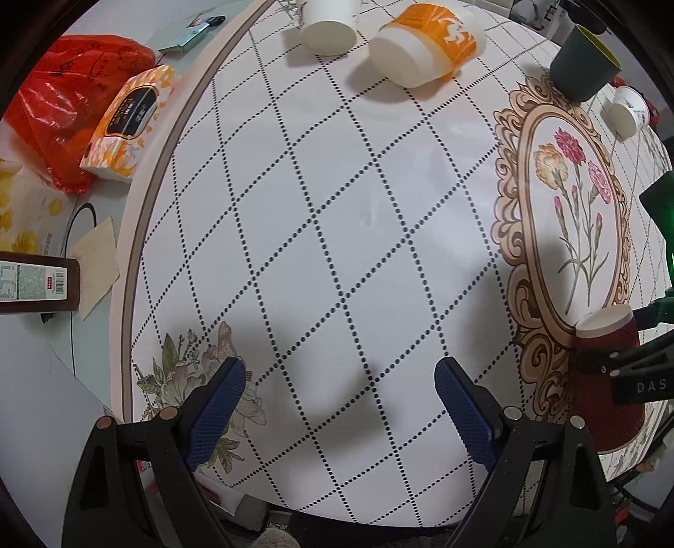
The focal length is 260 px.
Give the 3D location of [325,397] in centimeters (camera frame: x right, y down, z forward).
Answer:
(-0.9, 7.9, 17.2)

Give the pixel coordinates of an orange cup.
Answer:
(425, 44)

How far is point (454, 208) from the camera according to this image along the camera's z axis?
6.53 inches

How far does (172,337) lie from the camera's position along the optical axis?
0.186m

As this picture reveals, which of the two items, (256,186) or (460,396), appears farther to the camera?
(256,186)

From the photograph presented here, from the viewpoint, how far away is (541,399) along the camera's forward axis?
15.3 centimetres

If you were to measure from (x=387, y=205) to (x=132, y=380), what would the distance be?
0.294m

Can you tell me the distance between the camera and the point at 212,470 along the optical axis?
179 millimetres

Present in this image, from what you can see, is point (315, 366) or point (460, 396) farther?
point (315, 366)

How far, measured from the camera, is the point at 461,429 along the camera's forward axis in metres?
0.078

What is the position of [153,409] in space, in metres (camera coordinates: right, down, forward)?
(-0.185, 0.125, 0.189)

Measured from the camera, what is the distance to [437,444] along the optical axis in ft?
0.530

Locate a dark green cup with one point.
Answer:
(583, 68)

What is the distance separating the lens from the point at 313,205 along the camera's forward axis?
17.6cm

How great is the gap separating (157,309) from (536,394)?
335 millimetres

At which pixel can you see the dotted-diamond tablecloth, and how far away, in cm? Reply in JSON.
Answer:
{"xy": [337, 210], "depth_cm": 17.4}

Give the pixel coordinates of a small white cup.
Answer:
[628,111]

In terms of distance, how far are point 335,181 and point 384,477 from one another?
0.232 metres

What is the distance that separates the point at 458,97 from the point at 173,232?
277 millimetres

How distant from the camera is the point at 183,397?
0.606 ft

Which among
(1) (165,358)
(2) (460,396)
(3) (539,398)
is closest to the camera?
(2) (460,396)

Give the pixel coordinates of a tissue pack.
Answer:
[127, 122]
